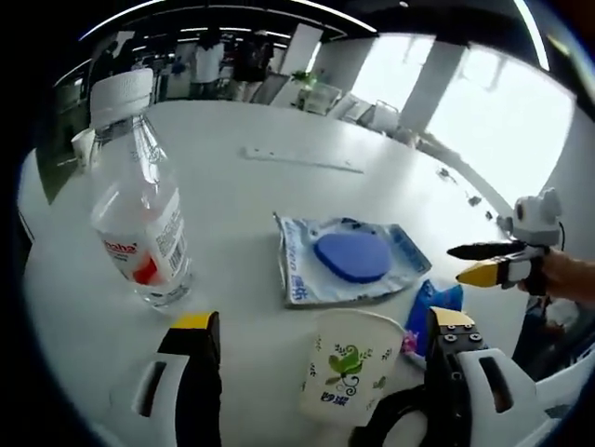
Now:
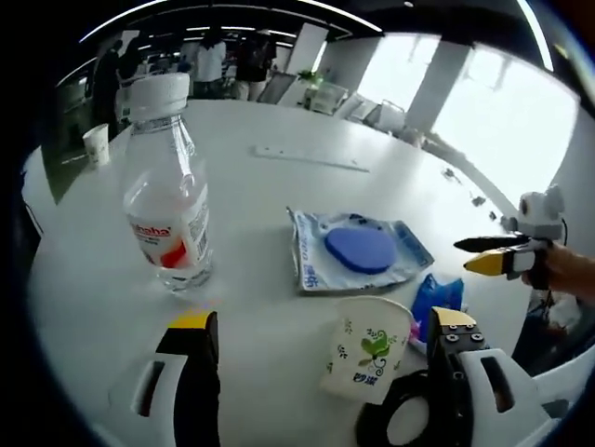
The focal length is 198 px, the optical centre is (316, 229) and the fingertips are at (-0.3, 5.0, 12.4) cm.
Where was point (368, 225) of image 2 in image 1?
[362, 230]
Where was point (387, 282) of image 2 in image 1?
[381, 292]
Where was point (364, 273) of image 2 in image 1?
[357, 282]
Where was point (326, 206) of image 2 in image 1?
[318, 209]
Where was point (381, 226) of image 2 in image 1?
[375, 230]
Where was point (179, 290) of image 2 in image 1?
[160, 305]
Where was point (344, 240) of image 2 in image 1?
[336, 247]
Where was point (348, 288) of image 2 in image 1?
[339, 300]
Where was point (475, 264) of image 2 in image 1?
[469, 276]
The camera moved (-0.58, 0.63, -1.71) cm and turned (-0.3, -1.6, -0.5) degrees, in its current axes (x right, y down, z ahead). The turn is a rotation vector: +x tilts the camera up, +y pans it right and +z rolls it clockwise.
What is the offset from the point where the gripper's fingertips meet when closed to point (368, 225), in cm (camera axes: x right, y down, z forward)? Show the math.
Match in image 1: (362, 230)
Lens distortion: small
Without the rotation = (362, 230) rotated by (0.3, 1.6, 0.5) degrees = (368, 229)
Parallax in y = 229 - 225 = 4 px, too small to triangulate
Estimated depth ≈ 30.6 cm
Right of the camera ≈ 8.2 cm
Down from the camera ≈ -0.6 cm
Offset = (right, down, depth) - fingertips = (8.2, -0.6, 30.6) - (-0.3, 5.0, 12.4) = (8.5, -5.6, 18.2) cm
Would the fingertips close on that exact spot? no
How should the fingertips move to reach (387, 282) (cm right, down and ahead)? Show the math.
Match in image 1: (381, 292)
Lens distortion: small
Without the rotation = (381, 292) rotated by (0.3, 1.6, 0.5) degrees = (387, 292)
Parallax in y = 292 - 282 = 10 px
Pixels from centre = 292 - 229 = 63 px
Depth = (focal length * move down - pixels from centre * move ahead) / parallax = (198 * 0.63 - 63 * (-1.71)) / 10 = (124.74 - (-107.73)) / 10 = 232.47 / 10 = 23.2 cm
Right of the camera ≈ 8.9 cm
Down from the camera ≈ 6.7 cm
Offset = (right, down, depth) - fingertips = (8.9, 6.7, 23.2) - (-0.3, 5.0, 12.4) = (9.2, 1.7, 10.8) cm
Would the fingertips close on that exact spot? no
